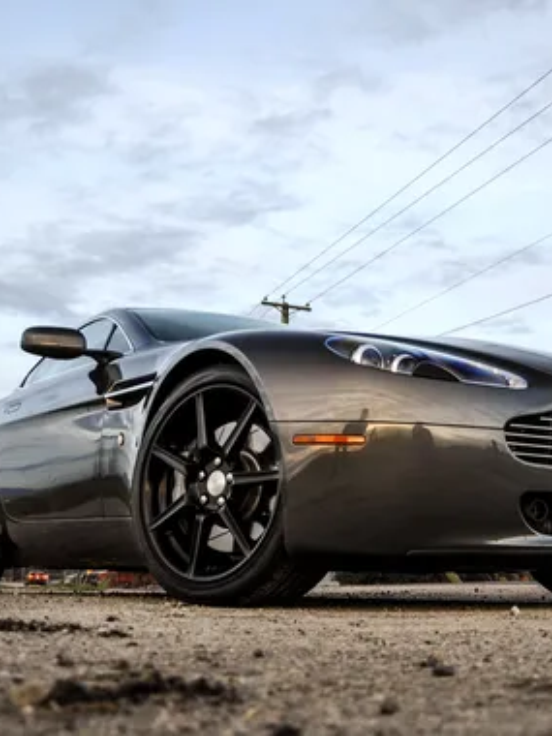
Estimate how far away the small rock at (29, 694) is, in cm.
164.0
